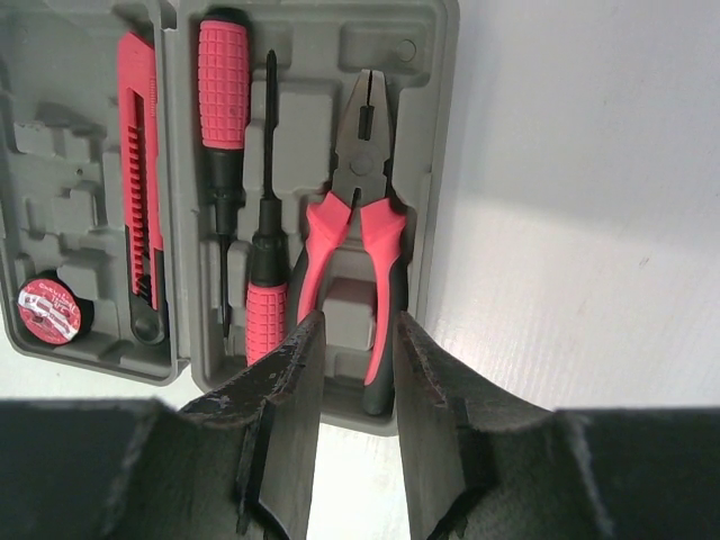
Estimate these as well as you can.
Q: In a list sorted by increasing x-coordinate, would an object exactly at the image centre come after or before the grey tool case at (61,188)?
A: after
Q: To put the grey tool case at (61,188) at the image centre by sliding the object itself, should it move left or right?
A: right
